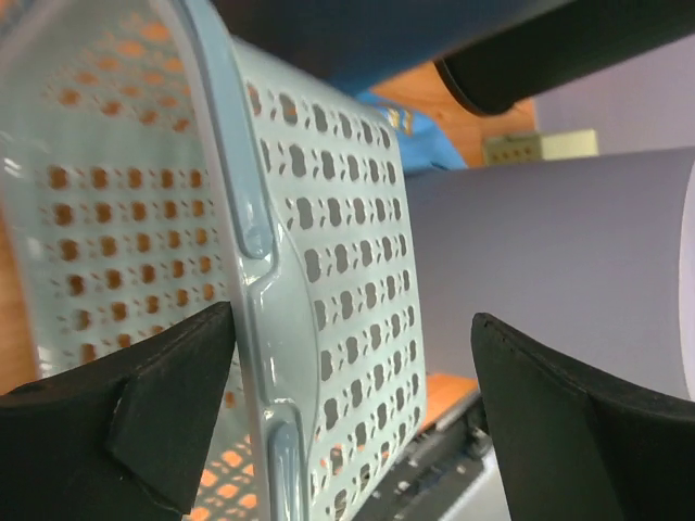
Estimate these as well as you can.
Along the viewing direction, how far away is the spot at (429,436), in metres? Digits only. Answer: 0.520
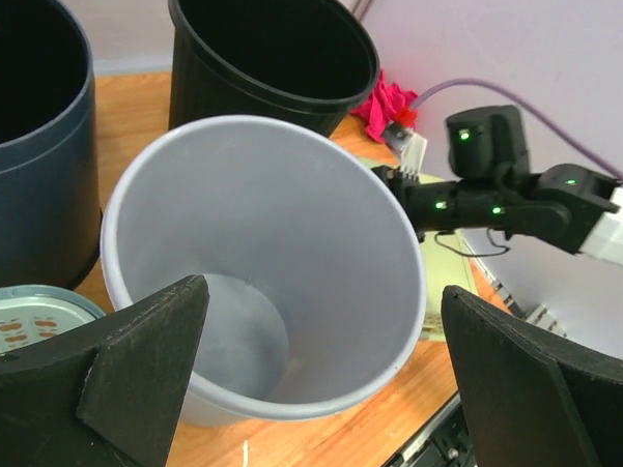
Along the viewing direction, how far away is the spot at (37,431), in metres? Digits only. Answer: 0.065
